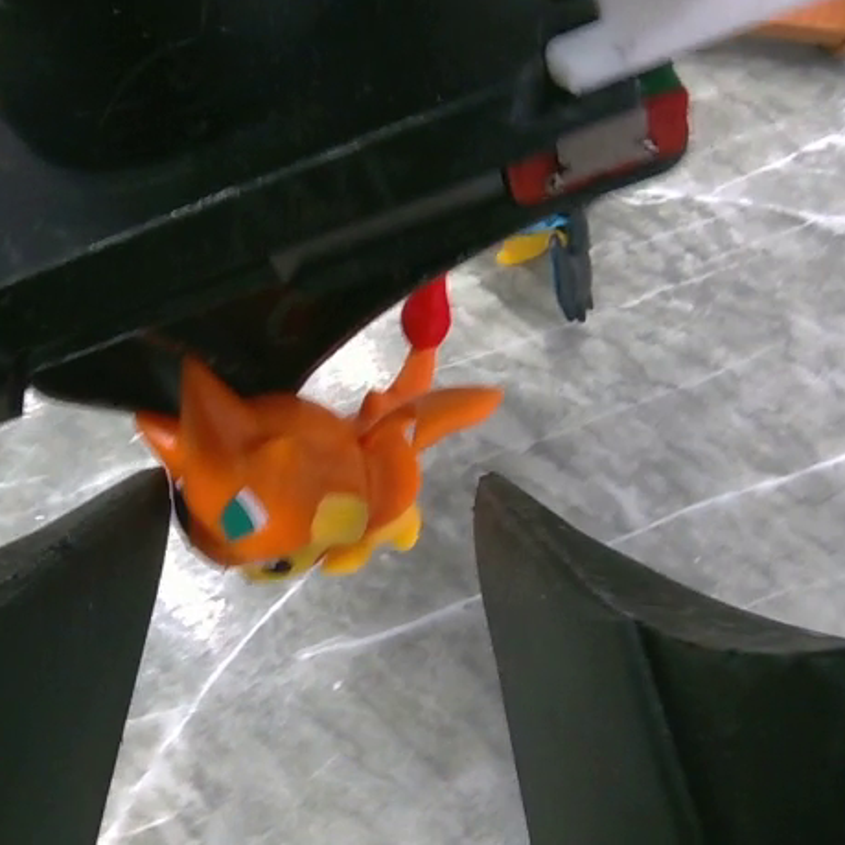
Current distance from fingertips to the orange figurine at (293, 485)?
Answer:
It measures 16 mm.
